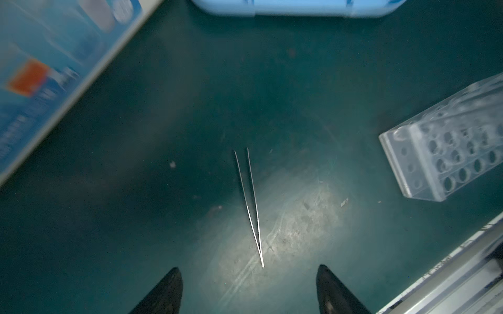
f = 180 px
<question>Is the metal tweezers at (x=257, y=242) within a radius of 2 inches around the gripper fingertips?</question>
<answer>no</answer>
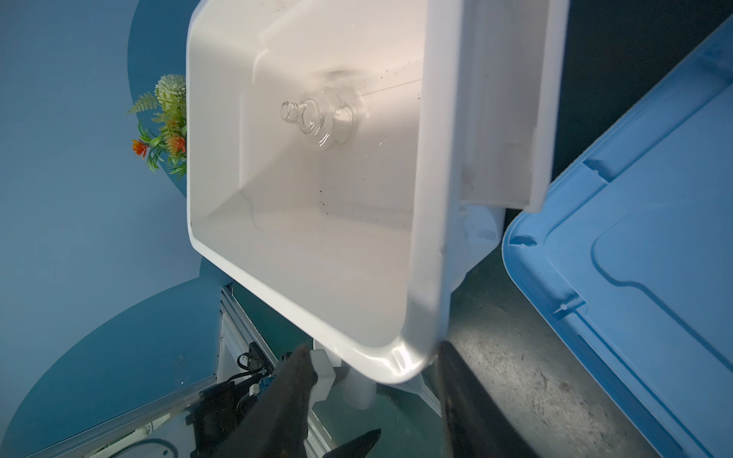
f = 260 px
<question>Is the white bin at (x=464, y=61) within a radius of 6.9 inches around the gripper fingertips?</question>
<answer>yes</answer>
